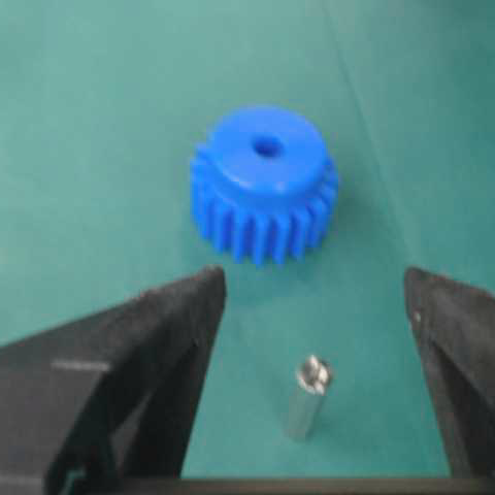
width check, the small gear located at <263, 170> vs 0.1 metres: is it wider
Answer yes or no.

No.

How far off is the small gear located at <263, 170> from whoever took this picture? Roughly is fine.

Depth: 0.27 metres.

